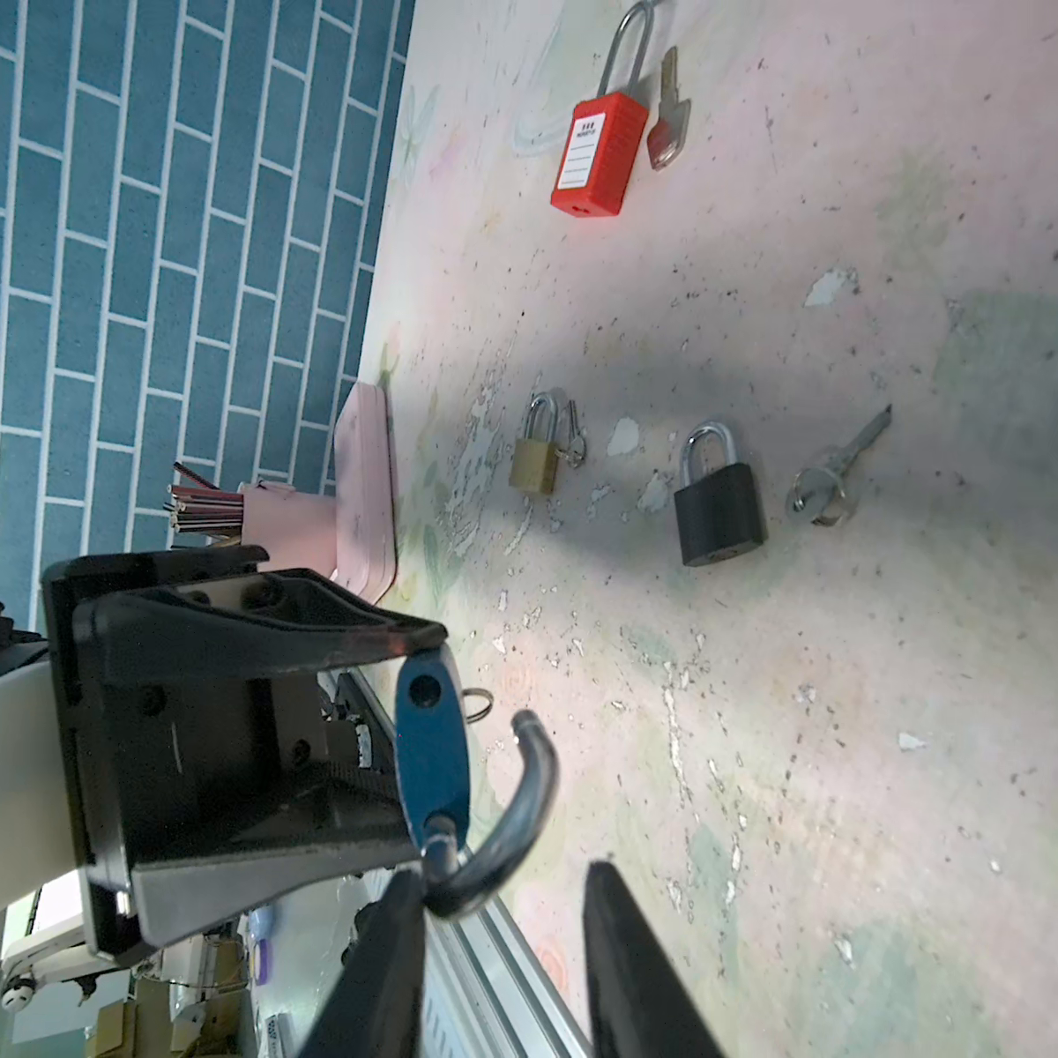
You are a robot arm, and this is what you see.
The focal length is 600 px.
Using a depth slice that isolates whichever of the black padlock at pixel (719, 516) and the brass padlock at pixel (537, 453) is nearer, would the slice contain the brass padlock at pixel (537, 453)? No
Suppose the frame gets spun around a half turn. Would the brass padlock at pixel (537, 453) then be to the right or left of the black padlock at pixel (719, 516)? Right
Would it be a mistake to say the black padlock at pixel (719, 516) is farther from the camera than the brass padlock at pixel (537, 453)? Yes
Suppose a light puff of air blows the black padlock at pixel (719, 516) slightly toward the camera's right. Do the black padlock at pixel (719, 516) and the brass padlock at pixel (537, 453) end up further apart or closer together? Further apart
